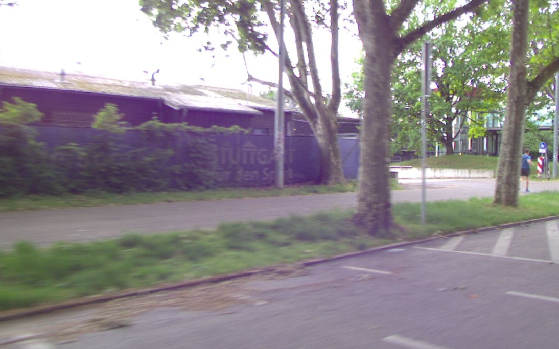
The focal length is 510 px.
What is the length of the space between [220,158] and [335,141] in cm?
496

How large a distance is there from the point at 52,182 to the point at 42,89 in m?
5.88

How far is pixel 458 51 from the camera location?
35.7 m

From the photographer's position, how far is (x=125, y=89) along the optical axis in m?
21.4

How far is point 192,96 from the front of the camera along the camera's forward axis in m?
23.7

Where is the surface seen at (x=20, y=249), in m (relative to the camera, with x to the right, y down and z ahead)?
(-3.72, 1.03, 7.20)

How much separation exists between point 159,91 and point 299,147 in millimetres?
7071

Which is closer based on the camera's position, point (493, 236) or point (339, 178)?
point (493, 236)

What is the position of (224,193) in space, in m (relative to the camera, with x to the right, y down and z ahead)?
(-1.73, 0.56, 15.89)

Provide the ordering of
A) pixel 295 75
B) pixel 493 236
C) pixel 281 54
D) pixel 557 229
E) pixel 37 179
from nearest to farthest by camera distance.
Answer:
pixel 493 236 → pixel 557 229 → pixel 37 179 → pixel 281 54 → pixel 295 75

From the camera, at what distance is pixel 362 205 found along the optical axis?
1107cm

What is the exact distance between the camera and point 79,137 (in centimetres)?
1469

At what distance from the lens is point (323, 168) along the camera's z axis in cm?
2062

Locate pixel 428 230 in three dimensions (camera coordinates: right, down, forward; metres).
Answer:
(3.25, 1.18, 11.27)

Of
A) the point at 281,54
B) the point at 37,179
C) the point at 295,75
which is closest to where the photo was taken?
the point at 37,179

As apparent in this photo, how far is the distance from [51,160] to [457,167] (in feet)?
93.1

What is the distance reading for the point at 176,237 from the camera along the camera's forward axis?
353 inches

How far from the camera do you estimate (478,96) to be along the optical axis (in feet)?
132

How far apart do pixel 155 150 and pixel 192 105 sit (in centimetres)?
520

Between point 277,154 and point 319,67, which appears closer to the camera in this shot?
point 277,154

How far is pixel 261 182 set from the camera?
19480 mm

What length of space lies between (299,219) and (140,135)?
7.12 m

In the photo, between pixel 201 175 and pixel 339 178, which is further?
pixel 339 178
